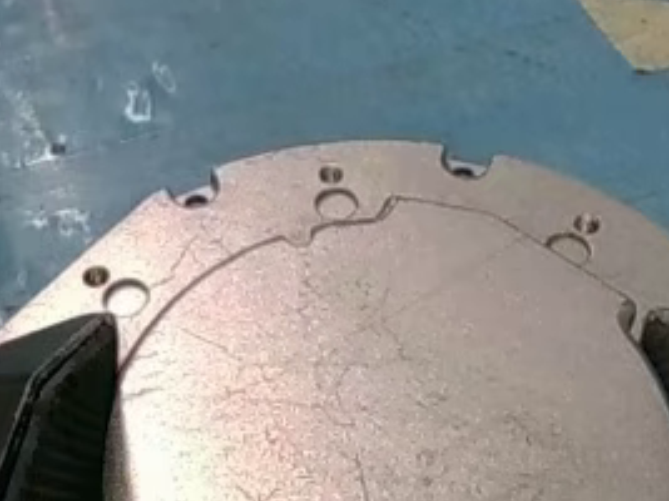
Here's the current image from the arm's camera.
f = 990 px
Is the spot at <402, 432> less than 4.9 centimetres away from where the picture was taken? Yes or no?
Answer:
no
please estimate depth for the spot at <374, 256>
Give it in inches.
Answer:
4 inches
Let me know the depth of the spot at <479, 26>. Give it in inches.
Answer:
8 inches
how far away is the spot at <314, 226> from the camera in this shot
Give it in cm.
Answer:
11 centimetres
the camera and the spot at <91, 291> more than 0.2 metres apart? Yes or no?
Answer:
no
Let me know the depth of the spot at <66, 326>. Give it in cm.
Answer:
10 centimetres
